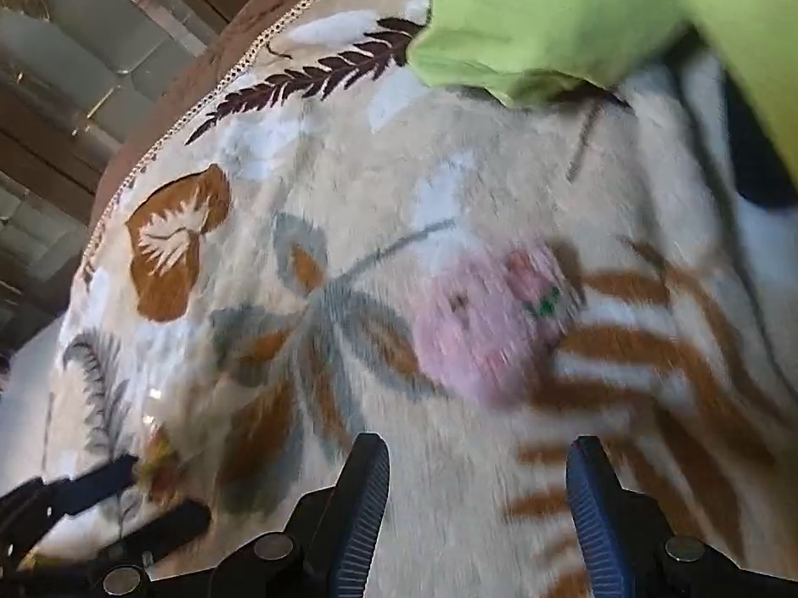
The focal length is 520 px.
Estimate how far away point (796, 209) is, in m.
0.148
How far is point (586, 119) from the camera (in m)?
0.199
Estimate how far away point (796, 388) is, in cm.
13.3
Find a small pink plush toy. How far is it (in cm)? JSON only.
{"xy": [492, 316], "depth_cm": 16.0}
